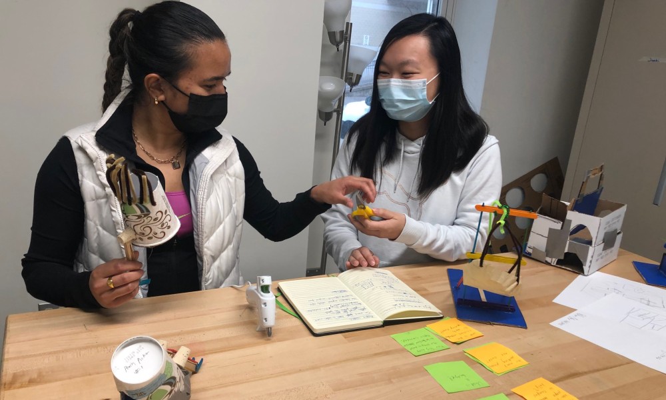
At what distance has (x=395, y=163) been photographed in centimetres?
155

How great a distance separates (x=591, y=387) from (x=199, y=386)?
75cm

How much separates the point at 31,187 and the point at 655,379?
2.23 m

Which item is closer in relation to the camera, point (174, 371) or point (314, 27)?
point (174, 371)

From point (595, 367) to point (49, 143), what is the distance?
6.89 ft

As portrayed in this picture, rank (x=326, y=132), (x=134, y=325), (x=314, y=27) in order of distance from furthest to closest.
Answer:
(x=326, y=132)
(x=314, y=27)
(x=134, y=325)

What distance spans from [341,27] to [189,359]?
1.74 metres

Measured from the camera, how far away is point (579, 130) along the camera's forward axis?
2510 mm

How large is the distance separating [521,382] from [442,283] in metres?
0.43

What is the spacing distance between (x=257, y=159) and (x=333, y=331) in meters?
1.20

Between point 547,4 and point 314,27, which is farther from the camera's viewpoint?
point 547,4

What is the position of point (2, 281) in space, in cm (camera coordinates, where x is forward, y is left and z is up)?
(189, 143, -35)

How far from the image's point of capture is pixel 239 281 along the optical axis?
137 cm

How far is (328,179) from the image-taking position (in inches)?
101

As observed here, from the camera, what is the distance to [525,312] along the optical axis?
3.72 ft

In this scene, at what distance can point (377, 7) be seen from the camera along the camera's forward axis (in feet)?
8.39

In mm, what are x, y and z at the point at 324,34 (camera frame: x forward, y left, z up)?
(2268, 43, 860)

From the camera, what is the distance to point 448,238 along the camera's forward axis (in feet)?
4.41

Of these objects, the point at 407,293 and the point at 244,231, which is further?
the point at 244,231

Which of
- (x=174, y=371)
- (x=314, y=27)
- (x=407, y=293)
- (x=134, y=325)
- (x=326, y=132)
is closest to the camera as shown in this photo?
(x=174, y=371)

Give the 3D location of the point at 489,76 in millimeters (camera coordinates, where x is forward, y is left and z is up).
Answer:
(2561, -916, 725)

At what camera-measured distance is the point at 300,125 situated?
2.05 metres

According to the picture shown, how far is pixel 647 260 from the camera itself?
61.8 inches
